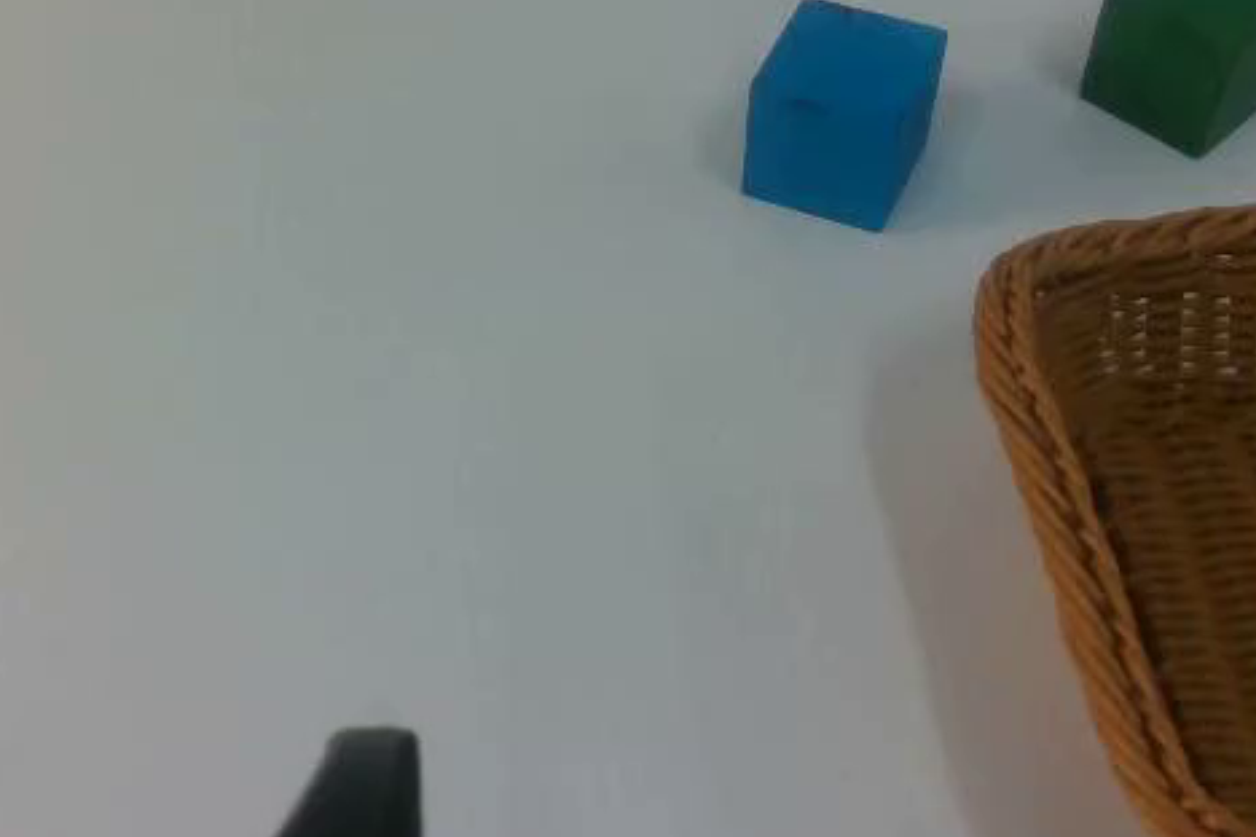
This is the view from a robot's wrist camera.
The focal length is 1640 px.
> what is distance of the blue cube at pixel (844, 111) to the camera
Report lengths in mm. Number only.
517
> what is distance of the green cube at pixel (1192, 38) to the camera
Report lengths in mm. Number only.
530
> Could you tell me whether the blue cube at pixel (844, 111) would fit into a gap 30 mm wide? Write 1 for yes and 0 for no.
0
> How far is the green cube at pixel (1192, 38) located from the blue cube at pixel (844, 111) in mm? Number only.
117
